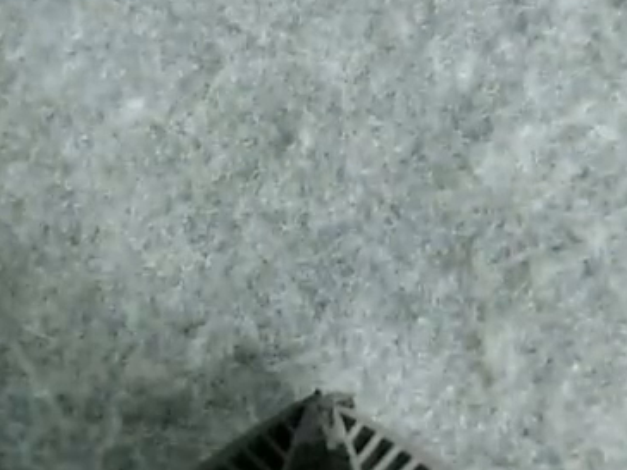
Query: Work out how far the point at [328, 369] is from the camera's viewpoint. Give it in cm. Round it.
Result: about 14 centimetres
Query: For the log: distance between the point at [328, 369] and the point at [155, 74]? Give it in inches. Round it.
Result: about 3 inches
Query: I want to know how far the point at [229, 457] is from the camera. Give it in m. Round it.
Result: about 0.11 metres
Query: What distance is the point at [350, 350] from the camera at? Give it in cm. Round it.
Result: about 14 centimetres
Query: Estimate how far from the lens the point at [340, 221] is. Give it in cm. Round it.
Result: about 15 centimetres
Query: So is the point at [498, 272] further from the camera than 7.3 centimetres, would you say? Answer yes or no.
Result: yes
